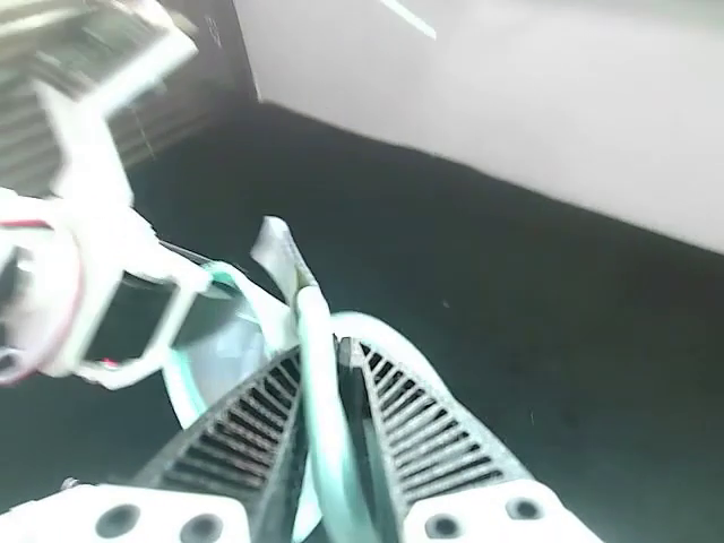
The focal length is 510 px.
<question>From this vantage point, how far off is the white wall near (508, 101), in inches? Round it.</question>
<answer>21 inches.</answer>
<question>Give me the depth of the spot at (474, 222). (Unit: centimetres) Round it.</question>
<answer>About 60 centimetres.</answer>
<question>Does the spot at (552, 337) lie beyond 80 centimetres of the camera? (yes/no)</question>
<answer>no</answer>
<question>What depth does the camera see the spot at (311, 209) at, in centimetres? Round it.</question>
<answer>67 centimetres, roughly.</answer>
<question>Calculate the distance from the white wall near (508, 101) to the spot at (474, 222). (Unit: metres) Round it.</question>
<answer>Around 0.14 metres, point to point.</answer>
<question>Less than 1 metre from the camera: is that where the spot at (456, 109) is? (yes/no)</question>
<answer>yes</answer>
